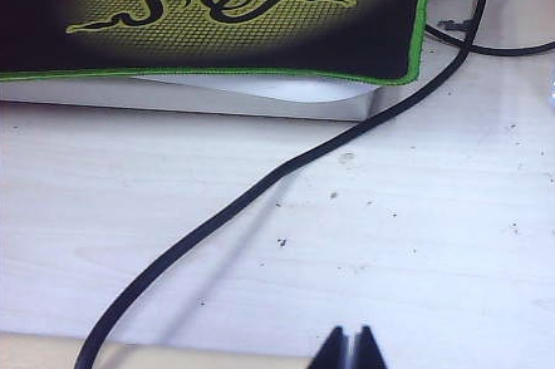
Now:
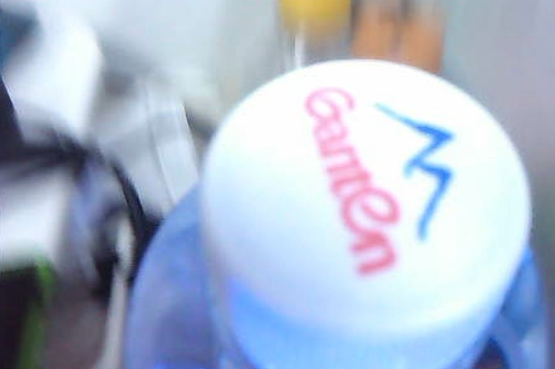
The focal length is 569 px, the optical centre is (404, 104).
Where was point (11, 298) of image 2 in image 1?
out of view
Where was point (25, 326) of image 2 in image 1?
out of view
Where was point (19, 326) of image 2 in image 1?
out of view
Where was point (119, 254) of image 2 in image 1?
out of view
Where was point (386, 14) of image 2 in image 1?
out of view
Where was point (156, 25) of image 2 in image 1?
out of view
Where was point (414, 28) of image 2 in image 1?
out of view
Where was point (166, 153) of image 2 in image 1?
out of view
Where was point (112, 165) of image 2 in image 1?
out of view
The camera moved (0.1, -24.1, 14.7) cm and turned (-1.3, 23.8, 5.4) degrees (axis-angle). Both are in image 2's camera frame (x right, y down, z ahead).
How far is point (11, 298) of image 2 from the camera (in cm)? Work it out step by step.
Same point in image 1: out of view, so can't triangulate
Depth by eye ~ 26.4 cm
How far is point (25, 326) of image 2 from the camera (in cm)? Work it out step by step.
Same point in image 1: out of view, so can't triangulate
Depth by eye ~ 25.6 cm
